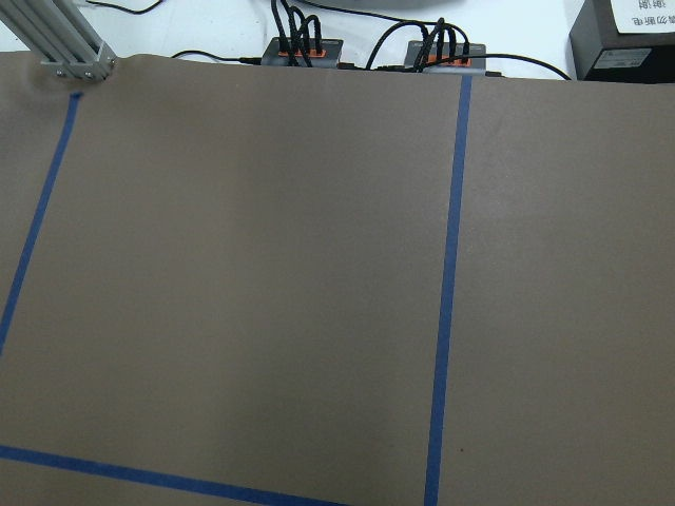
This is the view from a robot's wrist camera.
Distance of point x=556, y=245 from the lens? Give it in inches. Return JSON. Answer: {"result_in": 16.6}
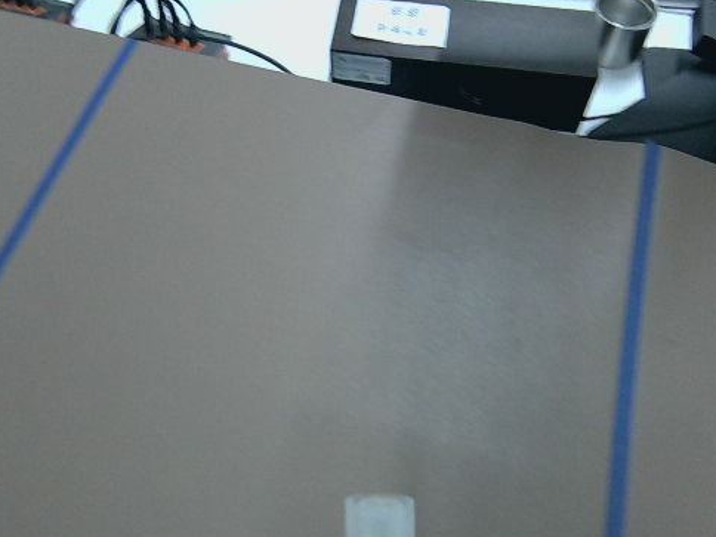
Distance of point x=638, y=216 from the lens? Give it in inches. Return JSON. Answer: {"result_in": 18.4}
